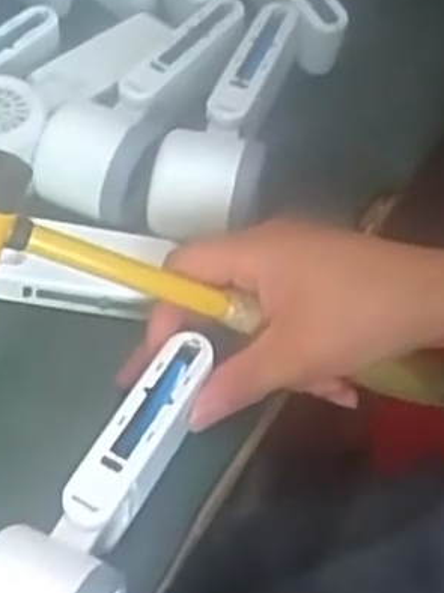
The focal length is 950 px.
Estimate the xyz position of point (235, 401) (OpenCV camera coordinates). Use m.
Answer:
(0.006, 0.047, 0.431)

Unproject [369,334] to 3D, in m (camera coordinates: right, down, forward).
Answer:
(0.064, 0.017, 0.420)

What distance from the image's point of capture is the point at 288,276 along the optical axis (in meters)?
0.42

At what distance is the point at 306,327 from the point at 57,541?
0.14 m

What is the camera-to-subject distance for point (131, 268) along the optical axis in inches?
16.27

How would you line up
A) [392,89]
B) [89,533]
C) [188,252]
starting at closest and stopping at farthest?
[89,533], [188,252], [392,89]

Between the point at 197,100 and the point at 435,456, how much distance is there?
0.32 metres

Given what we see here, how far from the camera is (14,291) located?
0.46 m

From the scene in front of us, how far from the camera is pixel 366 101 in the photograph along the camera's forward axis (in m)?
0.58

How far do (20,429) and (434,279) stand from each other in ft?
0.68

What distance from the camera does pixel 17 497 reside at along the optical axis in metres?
0.44

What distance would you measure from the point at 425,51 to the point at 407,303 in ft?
0.77

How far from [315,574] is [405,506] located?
75 millimetres

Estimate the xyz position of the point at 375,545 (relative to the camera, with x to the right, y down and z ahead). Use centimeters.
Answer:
(10.0, 16.3, 63.4)

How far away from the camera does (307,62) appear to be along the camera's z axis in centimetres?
56.8

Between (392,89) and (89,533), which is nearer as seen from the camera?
(89,533)

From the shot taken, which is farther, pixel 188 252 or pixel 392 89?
pixel 392 89

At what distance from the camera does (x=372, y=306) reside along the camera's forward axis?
1.381 ft

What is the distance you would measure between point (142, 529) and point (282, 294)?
12.0 centimetres

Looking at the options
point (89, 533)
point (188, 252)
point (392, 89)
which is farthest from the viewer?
point (392, 89)

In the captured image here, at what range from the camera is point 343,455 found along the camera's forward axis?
2.241 feet

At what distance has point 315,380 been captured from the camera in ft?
1.41
